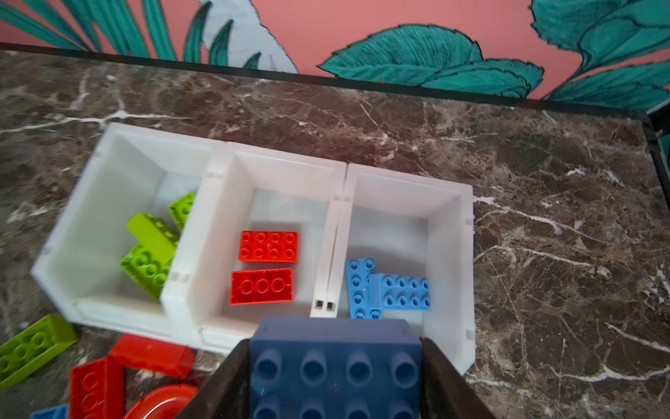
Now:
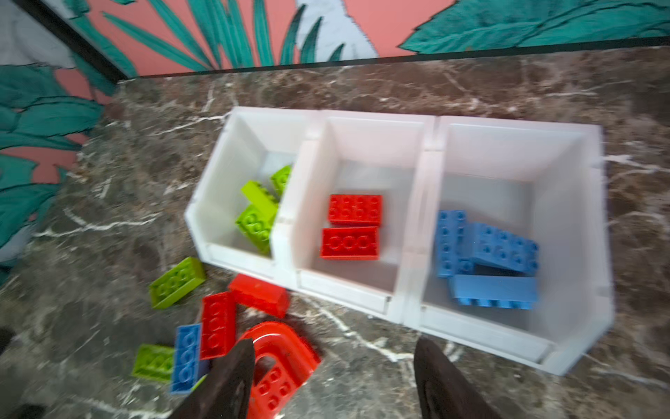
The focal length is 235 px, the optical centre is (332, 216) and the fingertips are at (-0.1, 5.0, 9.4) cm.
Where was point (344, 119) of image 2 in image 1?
[254, 156]
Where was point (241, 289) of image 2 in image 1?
[126, 355]
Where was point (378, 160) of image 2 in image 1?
[294, 192]
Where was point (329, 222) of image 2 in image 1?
[240, 263]
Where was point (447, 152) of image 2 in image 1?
[355, 200]
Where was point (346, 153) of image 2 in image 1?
[260, 184]
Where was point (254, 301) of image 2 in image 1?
[146, 364]
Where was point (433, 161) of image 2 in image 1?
[342, 210]
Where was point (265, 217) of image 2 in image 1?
[161, 257]
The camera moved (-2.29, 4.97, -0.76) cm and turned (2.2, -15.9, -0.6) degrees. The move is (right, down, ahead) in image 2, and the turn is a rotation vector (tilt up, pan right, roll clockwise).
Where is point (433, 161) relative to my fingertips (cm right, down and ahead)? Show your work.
Same point in image 1: (342, 210)
Lens distortion: small
Corrected for the turn = (342, 210) rotated by (-2.2, 15.9, 0.6) degrees = (410, 219)
Disparity in y = 219 - 161 = 58 px
Pixels from centre = 219 - 216 = 3 px
Depth = (focal length * move down - pixels from centre * move ahead) / disparity = (235 * 4.97 - 3 * (-0.76)) / 58 = (1167.95 - (-2.28)) / 58 = 1170.23 / 58 = 20.2 cm
Right of the camera ≈ 8.7 cm
Down from the camera ≈ -4.4 cm
Offset = (right, down, depth) - fingertips = (8.7, -4.4, 20.2) - (-0.1, 5.0, 9.4) = (8.8, -9.4, 10.8) cm
Is that point where the fingertips would close? no
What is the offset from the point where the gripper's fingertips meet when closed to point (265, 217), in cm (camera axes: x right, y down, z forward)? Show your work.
Same point in image 1: (161, 257)
Lens distortion: small
Corrected for the turn = (161, 257) rotated by (-2.2, 15.9, 0.6) degrees = (245, 259)
Disparity in y = 259 - 217 = 42 px
Pixels from centre = 259 - 216 = 43 px
Depth = (focal length * move down - pixels from centre * move ahead) / disparity = (235 * 4.97 - 43 * (-0.76)) / 42 = (1167.95 - (-32.68)) / 42 = 1200.63 / 42 = 28.6 cm
Right of the camera = (x - centre x) * depth / focal length = (265 - 332) * 28.6 / 235 = -8.2 cm
Down from the camera = (y - centre y) * depth / focal length = (217 - 216) * 28.6 / 235 = 0.1 cm
Offset = (right, down, depth) - fingertips = (-8.2, 0.1, 28.6) - (-0.1, 5.0, 9.4) = (-8.1, -4.9, 19.2) cm
Is that point where the fingertips would close? no
